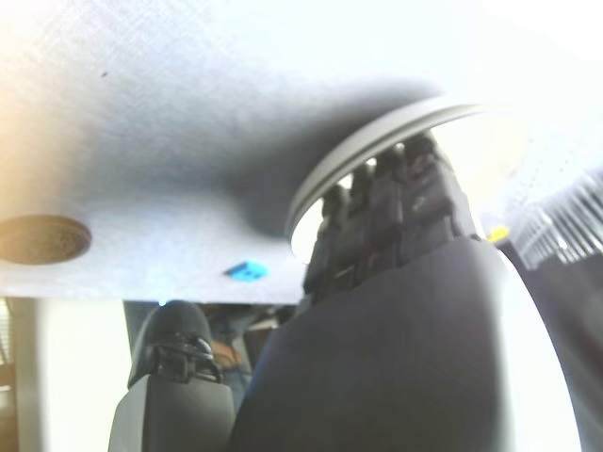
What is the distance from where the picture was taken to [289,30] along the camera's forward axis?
13.2cm

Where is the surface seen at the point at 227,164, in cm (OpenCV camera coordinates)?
(-5.7, -4.6, 18.7)

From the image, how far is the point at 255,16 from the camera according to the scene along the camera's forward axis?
125 mm

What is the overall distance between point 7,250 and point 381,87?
9.56 inches

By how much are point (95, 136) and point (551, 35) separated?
255 mm

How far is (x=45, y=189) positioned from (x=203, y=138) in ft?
0.283

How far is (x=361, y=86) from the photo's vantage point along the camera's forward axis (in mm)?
165

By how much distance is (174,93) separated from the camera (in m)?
0.140

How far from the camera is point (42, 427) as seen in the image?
393 millimetres

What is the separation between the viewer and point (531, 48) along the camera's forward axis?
18.3cm

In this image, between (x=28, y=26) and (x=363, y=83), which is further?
(x=363, y=83)

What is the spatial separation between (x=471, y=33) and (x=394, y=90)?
0.151 feet

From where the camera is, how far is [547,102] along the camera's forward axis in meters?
0.247

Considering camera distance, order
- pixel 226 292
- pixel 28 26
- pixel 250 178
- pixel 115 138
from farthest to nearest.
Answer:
pixel 226 292 > pixel 250 178 > pixel 115 138 > pixel 28 26

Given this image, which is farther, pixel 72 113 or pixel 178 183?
pixel 178 183

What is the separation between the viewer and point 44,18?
99 millimetres

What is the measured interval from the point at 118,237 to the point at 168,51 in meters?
0.140

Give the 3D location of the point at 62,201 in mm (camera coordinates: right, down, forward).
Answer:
(-144, -21, 170)

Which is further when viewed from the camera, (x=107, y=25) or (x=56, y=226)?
(x=56, y=226)

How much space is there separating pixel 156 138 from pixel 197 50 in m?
0.051

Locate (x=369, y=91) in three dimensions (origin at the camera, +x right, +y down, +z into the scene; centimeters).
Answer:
(2.6, -8.2, 17.1)

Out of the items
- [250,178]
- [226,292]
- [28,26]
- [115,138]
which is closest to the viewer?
[28,26]

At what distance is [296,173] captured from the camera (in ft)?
0.704
